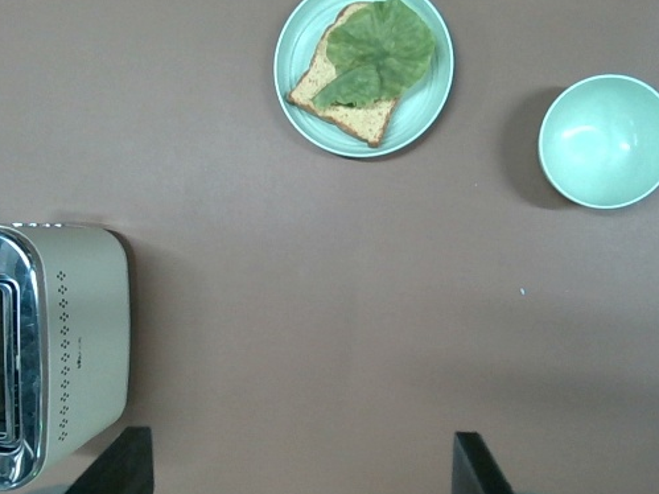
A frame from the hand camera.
depth to the toaster (mm) = 468
